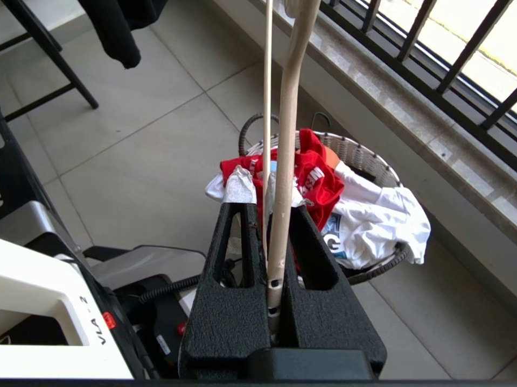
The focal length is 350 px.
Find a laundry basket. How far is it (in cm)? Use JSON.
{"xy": [359, 157], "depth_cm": 77.9}
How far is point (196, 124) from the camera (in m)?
1.222
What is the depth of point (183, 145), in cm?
119.3
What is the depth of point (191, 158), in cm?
117.0
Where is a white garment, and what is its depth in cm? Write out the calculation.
Pixel: (378, 218)
Endpoints: (333, 212), (429, 231)
Size in the image = √((429 − 333)² + (231 − 212)²) = 98 px
Physical size ≈ 17.6 cm
Distance from the camera = focal length × physical size ÷ size in the image = 350 × 17.6 ÷ 98 = 62.9 cm
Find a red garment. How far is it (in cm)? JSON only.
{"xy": [318, 183], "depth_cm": 63.1}
